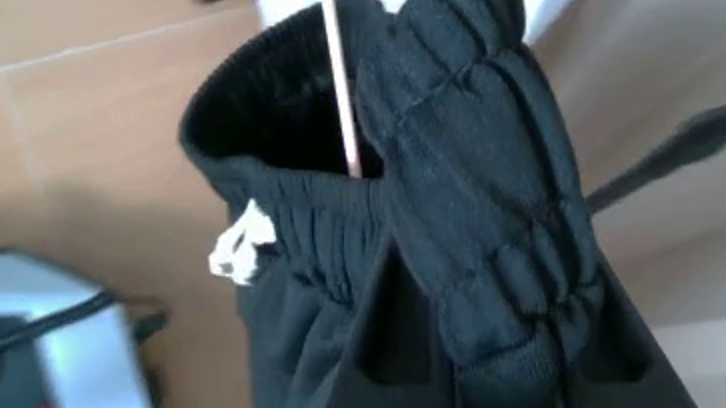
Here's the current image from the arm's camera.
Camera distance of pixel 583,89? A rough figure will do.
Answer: Approximately 102 cm
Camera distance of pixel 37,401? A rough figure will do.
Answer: Approximately 86 cm
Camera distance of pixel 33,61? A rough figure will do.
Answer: Approximately 122 cm
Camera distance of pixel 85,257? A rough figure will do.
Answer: Approximately 114 cm
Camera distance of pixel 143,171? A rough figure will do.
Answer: Approximately 120 cm
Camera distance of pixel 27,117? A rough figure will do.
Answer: Approximately 119 cm
